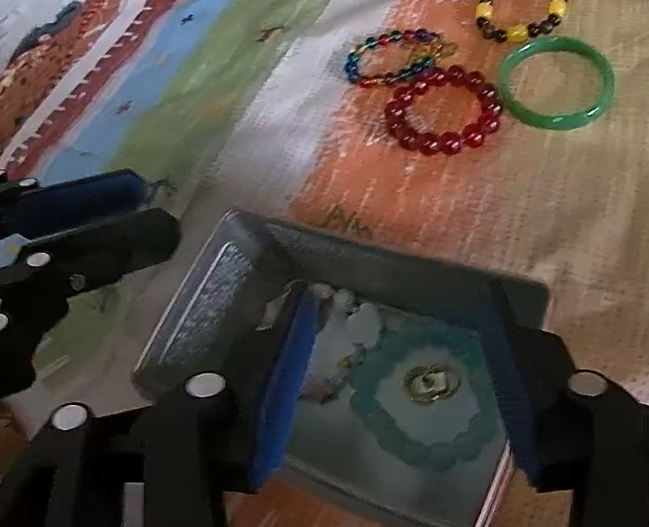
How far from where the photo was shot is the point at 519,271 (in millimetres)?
209

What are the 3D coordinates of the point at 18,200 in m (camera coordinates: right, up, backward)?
(-0.117, 0.018, -0.152)

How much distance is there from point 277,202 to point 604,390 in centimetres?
23.3

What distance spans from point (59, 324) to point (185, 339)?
172 millimetres

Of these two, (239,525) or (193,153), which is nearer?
(239,525)

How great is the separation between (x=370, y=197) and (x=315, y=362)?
9.7 cm

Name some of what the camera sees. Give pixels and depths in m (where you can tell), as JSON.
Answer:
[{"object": "green bangle", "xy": [556, 86]}, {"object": "teal bead bracelet", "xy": [425, 413]}, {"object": "grey tin box", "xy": [210, 295], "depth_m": 0.203}, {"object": "red bead bracelet", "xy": [444, 109]}, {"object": "yellow-and-black bracelet", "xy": [521, 4]}]

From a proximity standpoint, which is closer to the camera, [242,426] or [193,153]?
[242,426]

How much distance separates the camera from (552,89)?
0.802ft

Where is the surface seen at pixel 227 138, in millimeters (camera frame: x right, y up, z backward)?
(-69, 84, -318)

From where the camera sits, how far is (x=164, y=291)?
0.921 ft

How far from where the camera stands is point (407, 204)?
0.825 ft

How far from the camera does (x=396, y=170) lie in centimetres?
26.3

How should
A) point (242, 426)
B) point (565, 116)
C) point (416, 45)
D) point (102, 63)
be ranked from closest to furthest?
point (242, 426) < point (565, 116) < point (416, 45) < point (102, 63)

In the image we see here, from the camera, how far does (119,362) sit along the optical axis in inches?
10.58

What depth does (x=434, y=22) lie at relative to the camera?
0.304 m

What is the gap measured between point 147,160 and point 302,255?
195 millimetres

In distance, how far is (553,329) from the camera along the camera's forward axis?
0.630 ft
